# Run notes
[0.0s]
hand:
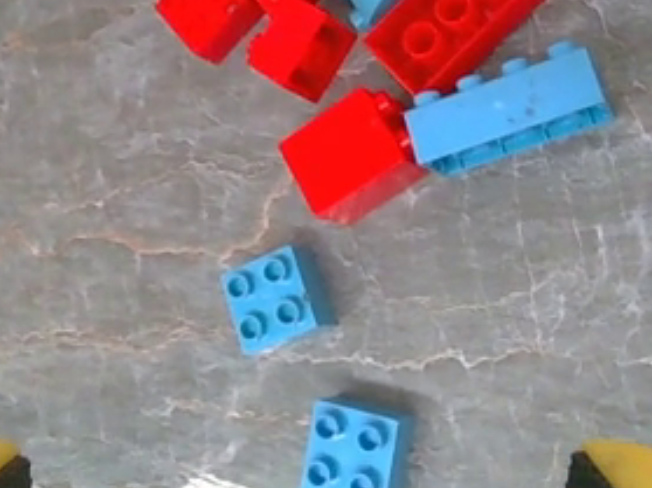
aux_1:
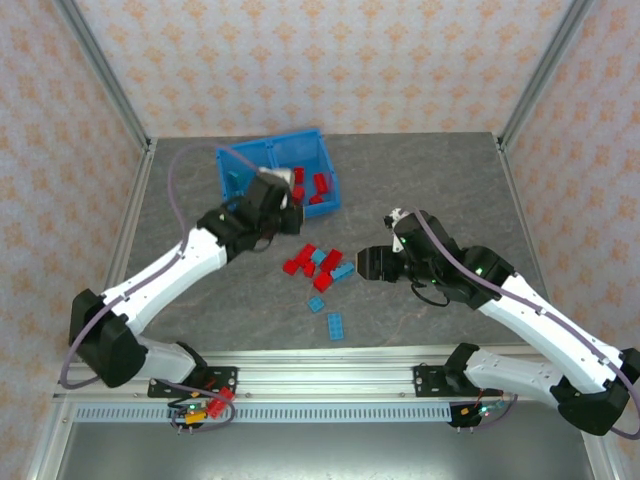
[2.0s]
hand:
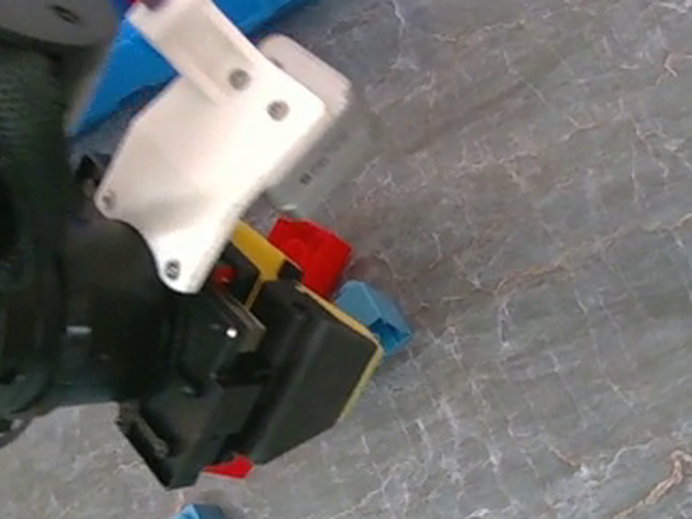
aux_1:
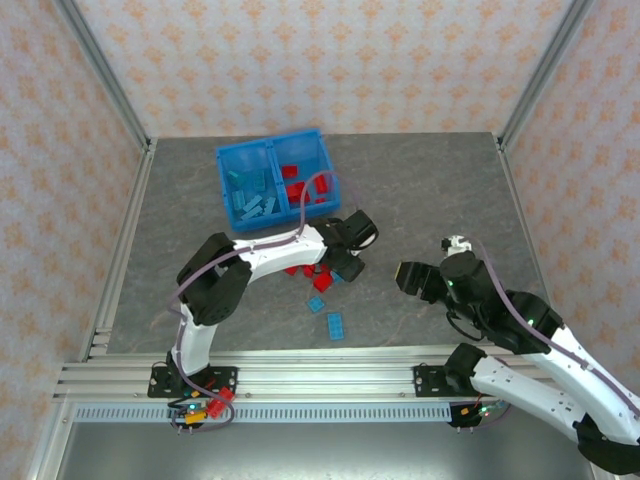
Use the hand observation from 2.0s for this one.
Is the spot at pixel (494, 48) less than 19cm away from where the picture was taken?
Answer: No.
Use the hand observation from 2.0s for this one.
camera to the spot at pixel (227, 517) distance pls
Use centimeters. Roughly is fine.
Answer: 37cm.
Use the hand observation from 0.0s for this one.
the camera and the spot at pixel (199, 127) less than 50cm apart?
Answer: Yes.
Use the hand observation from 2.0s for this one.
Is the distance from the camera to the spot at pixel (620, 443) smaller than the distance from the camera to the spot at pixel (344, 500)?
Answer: Yes.
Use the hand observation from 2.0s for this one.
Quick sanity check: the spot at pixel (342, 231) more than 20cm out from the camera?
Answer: Yes.
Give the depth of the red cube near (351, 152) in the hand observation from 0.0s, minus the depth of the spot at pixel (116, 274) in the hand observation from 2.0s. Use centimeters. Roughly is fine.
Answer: 8cm.
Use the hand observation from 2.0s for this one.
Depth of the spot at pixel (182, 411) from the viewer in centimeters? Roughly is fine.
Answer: 25cm.
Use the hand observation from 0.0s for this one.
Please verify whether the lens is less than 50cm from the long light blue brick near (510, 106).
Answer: Yes.
